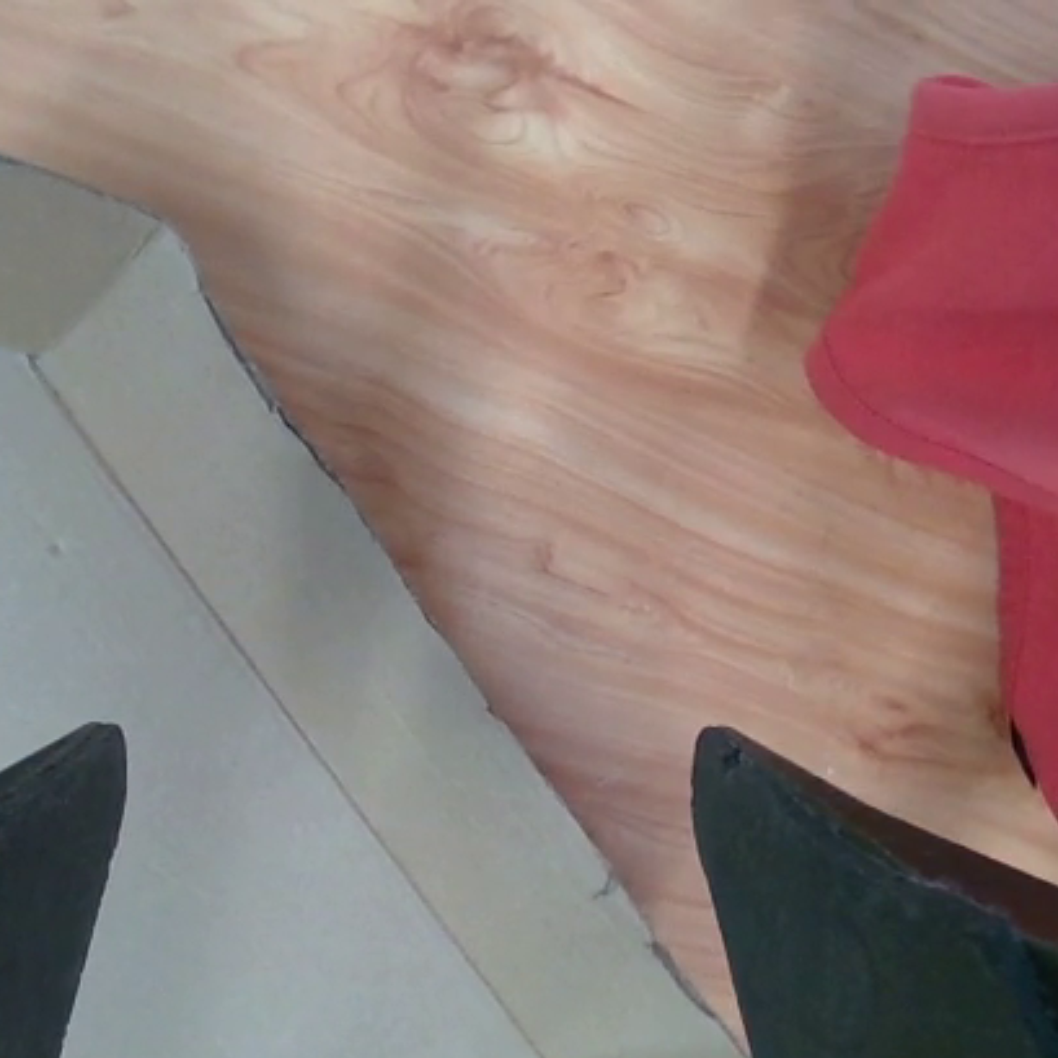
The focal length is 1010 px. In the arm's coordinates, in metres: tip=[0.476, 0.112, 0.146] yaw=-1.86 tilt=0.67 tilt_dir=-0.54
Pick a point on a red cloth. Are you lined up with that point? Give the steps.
Red cloth: pixel (1038, 334)
Going straight down, the gripper lands at: (310, 614)
Gap right in the image ≈ 0.133 m
Gap up in the image ≈ 0.064 m
Image right, in the arm's axes = (cos(yaw), sin(yaw)) = (cos(-1.86), sin(-1.86)) = (-0.285, -0.958)
Image up, in the arm's axes = (-sin(yaw), cos(yaw)) = (0.958, -0.285)
Move = gap right · image right + gap up · image up = 0.133 · (-0.285, -0.958) + 0.064 · (0.958, -0.285) = (0.023, -0.146) m
Target = tip + move = (0.476, 0.112) + (0.023, -0.146) = (0.499, -0.034) m
Length of the move = √(0.023² + (-0.146)²) = 0.148 m
Lined up (within 0.02 m)? 0.148 ≥ 0.02, so no
